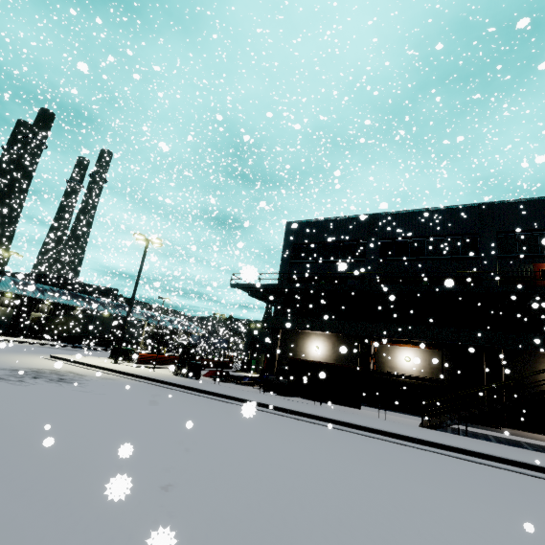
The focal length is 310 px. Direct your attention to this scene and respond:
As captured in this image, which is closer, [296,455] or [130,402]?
[296,455]

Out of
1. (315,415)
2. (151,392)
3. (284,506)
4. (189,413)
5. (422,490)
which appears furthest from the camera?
(151,392)

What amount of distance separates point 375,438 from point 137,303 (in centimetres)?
7234

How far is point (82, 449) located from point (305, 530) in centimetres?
468

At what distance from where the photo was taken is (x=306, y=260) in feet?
92.4

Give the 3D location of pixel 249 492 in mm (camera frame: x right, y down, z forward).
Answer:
(-385, 3799, 5246)

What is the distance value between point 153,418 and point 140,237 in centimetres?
1840

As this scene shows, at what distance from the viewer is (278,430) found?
1009cm

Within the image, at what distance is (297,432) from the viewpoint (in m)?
10.2

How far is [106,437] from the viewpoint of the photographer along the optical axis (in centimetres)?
718

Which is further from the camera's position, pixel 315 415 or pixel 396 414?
pixel 396 414

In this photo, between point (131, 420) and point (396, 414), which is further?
point (396, 414)

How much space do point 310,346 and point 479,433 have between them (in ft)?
42.4

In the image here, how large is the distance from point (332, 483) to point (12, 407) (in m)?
8.77

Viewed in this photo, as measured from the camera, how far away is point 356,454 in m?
8.47

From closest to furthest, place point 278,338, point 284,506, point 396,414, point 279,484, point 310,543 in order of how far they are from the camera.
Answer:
1. point 310,543
2. point 284,506
3. point 279,484
4. point 396,414
5. point 278,338

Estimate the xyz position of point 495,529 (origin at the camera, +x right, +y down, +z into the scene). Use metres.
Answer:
(3.80, 4.38, 5.06)

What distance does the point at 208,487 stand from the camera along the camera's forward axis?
5277mm

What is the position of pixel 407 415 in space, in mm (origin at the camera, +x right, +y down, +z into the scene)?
(7932, 8410, 17630)

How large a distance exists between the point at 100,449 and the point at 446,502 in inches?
278

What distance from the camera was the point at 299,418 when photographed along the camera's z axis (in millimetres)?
12362

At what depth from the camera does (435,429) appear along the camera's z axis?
13.2m

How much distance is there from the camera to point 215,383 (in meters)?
20.4
